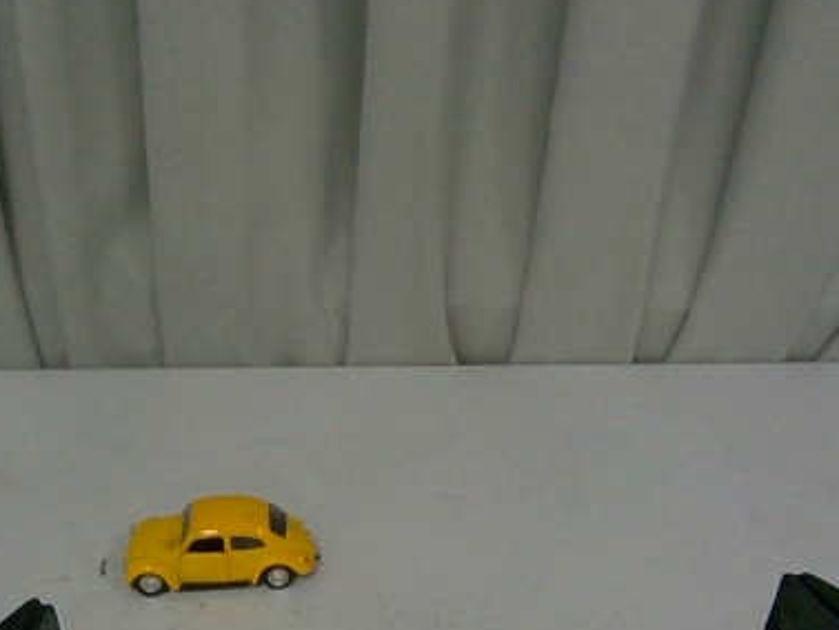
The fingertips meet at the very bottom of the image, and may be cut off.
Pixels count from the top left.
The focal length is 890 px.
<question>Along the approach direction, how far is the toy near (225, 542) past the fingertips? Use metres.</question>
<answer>That'd be 0.277 m.</answer>
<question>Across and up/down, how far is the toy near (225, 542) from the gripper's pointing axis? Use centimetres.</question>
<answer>Move the gripper 5.0 cm to the left and 21.3 cm down.</answer>
